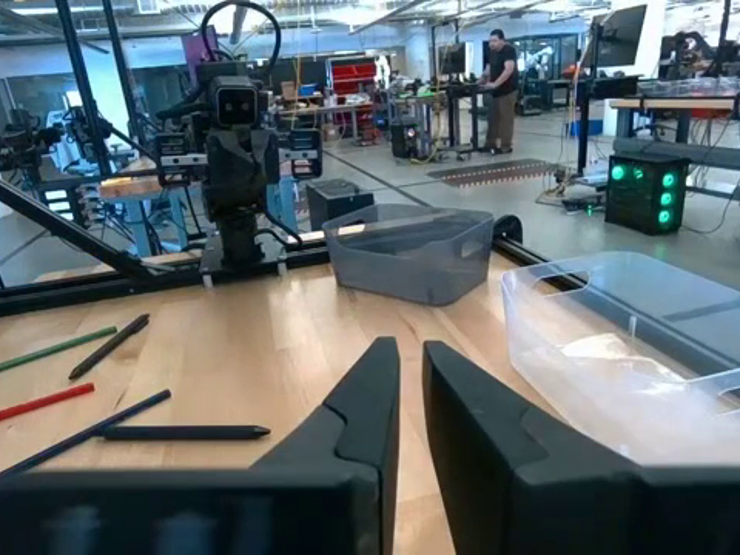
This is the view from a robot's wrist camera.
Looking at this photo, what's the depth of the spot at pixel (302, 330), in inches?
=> 21.6 inches
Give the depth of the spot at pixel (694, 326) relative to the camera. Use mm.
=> 404 millimeters
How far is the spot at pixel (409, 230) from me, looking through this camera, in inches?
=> 29.6 inches
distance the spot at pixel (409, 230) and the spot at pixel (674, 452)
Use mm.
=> 500 millimeters
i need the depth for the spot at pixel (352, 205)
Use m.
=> 2.515 meters
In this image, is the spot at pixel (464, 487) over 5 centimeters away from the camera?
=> yes
